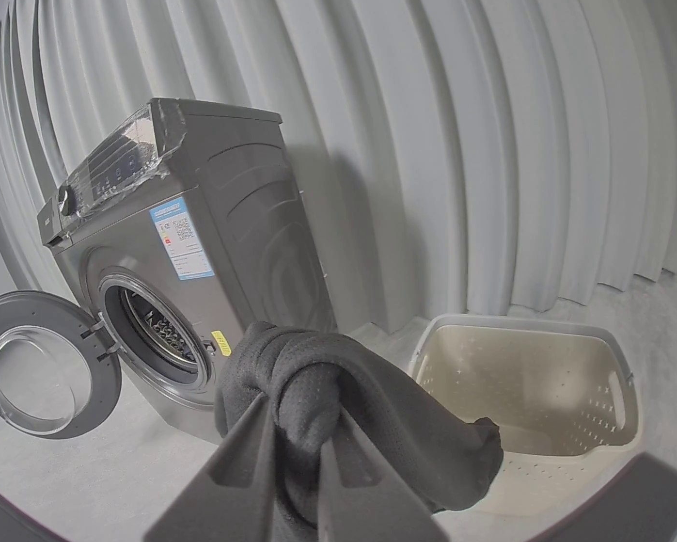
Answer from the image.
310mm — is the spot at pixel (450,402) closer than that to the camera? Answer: no
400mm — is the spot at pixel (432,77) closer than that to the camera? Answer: no
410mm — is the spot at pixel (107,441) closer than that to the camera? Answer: no
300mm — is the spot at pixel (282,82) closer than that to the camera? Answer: no
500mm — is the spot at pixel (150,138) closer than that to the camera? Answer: yes
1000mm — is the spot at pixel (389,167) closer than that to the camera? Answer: yes
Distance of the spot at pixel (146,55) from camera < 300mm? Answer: no
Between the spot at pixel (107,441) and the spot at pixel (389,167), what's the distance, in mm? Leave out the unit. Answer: 1471
